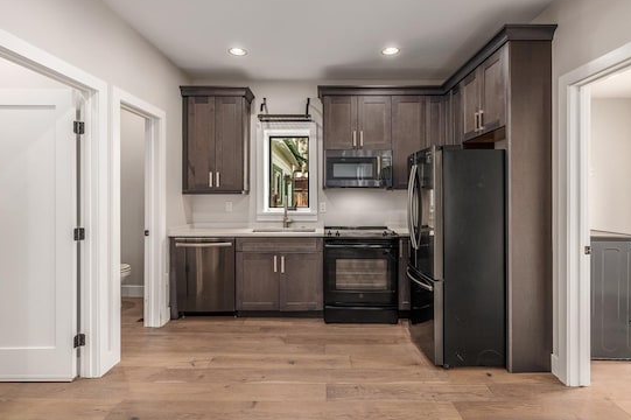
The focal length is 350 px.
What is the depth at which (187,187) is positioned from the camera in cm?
411

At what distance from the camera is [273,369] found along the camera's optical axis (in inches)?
106

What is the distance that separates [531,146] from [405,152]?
1.59 m

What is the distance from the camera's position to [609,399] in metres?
2.20

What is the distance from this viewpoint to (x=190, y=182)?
4097 mm

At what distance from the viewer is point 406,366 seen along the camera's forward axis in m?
2.70

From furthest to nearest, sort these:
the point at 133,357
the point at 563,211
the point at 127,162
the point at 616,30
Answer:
the point at 127,162 → the point at 133,357 → the point at 563,211 → the point at 616,30

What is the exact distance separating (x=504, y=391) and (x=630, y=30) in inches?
90.2

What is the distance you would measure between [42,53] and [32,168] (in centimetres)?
83

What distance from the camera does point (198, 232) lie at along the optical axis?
12.5 feet

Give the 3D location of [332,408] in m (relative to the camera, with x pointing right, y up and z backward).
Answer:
(0.11, -1.21, -2.17)

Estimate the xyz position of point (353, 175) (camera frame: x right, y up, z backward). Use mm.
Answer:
(443, 396, -4000)

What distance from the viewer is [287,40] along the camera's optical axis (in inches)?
125

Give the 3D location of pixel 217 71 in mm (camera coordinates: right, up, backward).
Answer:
(-1115, 1583, -4030)

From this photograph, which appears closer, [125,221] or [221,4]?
[221,4]

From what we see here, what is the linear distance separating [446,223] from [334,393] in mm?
1447

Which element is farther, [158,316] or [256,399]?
[158,316]

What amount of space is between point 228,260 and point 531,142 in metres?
3.00

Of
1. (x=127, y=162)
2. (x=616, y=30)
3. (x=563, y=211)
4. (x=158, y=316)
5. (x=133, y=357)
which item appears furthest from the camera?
(x=127, y=162)

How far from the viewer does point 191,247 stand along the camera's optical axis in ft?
12.4

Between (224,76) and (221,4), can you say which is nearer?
(221,4)

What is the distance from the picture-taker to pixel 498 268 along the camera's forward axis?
2630 millimetres

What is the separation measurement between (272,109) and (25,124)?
2490mm
